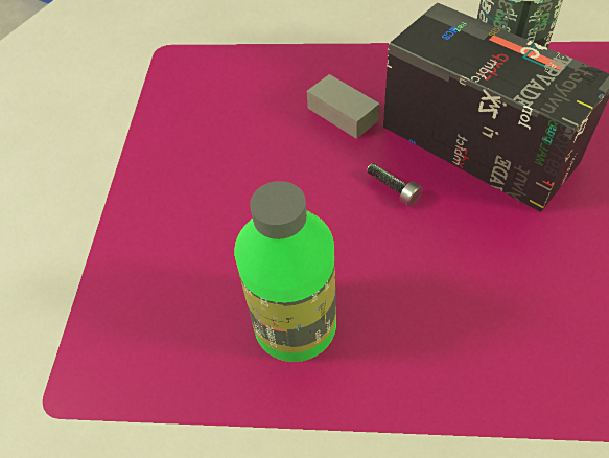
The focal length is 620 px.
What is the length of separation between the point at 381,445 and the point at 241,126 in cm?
30.8

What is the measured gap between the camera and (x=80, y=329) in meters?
0.451

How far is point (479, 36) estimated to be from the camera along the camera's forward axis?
47.8 cm

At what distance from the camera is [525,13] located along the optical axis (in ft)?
1.529

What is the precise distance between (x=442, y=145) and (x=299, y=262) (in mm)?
226

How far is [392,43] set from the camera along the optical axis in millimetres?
478

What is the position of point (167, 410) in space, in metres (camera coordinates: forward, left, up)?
(0.412, 0.091, -0.120)

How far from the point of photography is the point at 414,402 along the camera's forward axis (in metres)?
0.406

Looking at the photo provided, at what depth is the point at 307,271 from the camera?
348 mm

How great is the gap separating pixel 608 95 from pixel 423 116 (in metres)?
0.137

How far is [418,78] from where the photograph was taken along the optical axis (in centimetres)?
48.3

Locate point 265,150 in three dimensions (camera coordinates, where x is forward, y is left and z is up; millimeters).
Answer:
(546, 34, 70)

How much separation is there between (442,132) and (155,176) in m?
0.247

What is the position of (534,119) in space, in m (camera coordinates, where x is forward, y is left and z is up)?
(0.432, -0.161, 0.077)

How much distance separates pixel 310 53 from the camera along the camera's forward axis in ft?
2.036

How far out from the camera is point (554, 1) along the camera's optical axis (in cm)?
46.3

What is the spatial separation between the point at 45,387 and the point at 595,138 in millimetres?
480

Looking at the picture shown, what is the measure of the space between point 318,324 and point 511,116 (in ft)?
0.675
